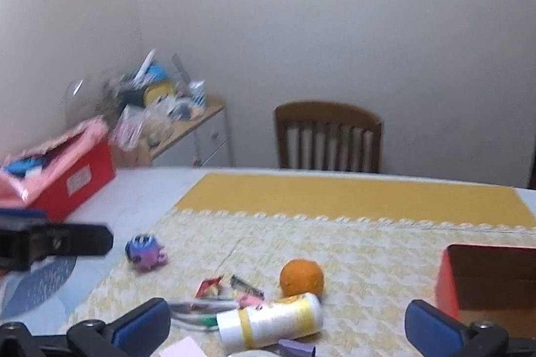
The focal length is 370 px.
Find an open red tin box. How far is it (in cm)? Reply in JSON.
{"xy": [524, 297], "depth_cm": 40.1}
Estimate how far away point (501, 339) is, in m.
0.08
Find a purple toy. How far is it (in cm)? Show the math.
Pixel: (146, 253)
Edges: (137, 235), (153, 269)
Span in pixels = √((153 - 137)² + (269 - 235)²) = 38 px
Physical span ≈ 5.4 cm
Depth = focal length · physical span / span in pixels = 370 · 5.4 / 38 = 52.6 cm
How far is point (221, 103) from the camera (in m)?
1.39
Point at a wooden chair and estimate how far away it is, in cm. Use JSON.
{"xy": [329, 135], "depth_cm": 136.0}
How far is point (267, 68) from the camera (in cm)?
132.5
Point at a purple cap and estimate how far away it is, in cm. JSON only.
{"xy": [297, 350], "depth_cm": 34.9}
